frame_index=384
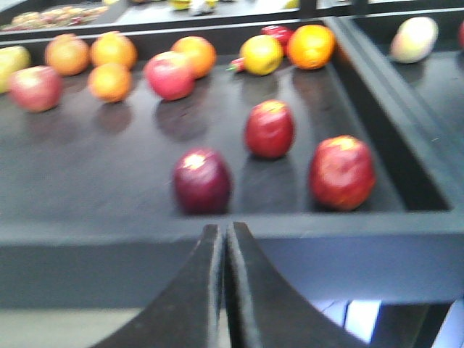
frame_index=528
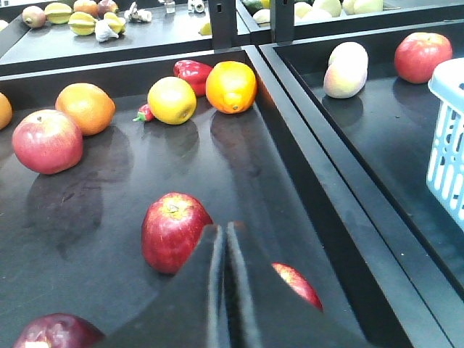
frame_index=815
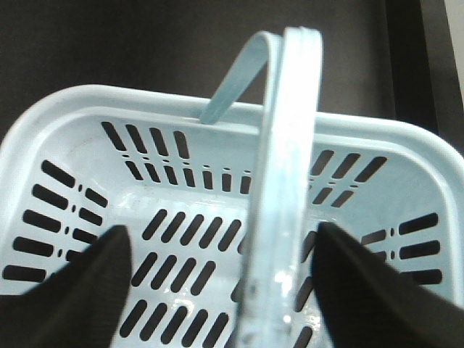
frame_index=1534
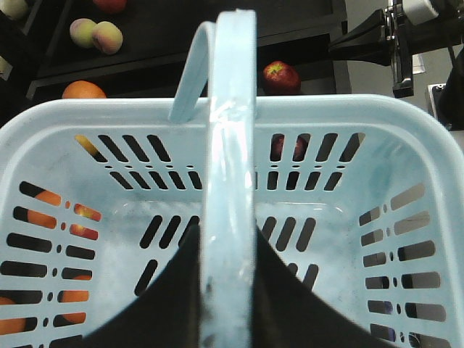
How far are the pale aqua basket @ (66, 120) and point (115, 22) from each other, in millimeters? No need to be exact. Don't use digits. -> nine hundred twenty-seven millimetres
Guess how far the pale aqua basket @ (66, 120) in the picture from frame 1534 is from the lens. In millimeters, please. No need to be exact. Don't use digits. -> two hundred thirty-four millimetres
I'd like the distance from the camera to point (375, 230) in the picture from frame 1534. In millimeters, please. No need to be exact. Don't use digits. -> two hundred seventy-six millimetres
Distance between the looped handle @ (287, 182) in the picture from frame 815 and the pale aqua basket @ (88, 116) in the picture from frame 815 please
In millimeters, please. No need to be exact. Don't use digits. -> one hundred seventy-five millimetres
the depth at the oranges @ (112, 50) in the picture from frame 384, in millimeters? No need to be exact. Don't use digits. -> eight hundred sixty-four millimetres
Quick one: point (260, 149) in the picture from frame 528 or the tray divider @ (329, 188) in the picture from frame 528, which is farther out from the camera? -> point (260, 149) in the picture from frame 528
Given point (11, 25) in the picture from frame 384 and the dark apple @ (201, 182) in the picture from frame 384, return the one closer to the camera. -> the dark apple @ (201, 182) in the picture from frame 384
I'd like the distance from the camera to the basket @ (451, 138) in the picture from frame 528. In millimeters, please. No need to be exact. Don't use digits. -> three hundred eighty-one millimetres
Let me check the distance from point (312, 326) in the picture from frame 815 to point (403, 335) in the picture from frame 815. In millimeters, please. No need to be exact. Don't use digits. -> two hundred eighty-two millimetres
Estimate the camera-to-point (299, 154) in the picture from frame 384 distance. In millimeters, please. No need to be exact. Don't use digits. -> five hundred forty-three millimetres
